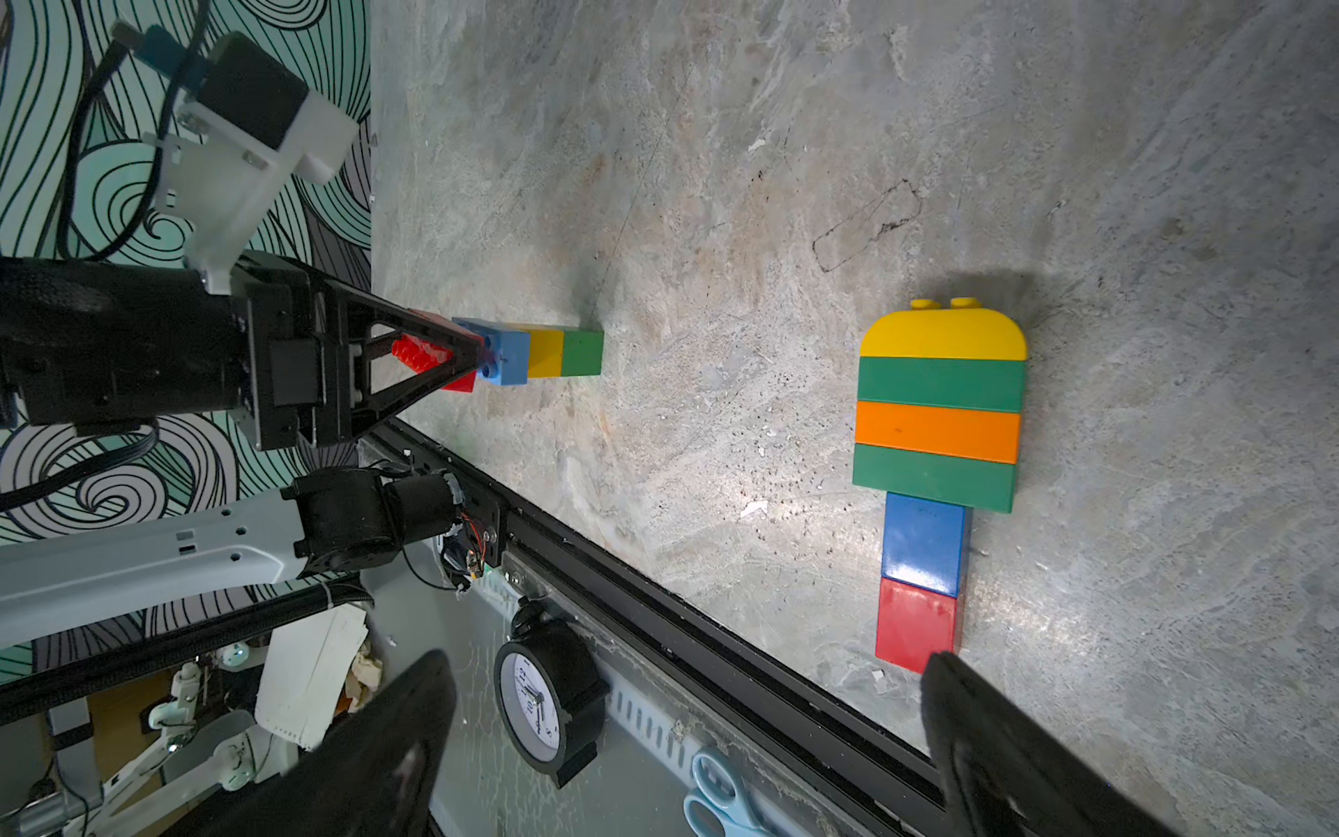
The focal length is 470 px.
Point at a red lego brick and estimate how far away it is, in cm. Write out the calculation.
Location: (918, 614)
Endpoints: (914, 671), (921, 588)
Apparent span = sqrt((921 - 914)^2 + (671 - 588)^2) = 83 px
Physical span ≈ 3.7 cm
Distance from the camera = focal length * physical span / apparent span = 470 * 3.7 / 83 = 21.0 cm
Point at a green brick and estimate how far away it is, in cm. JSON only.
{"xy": [973, 483], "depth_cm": 19.6}
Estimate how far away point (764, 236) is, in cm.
27.8
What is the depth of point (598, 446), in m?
0.382
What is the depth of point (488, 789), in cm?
54.9
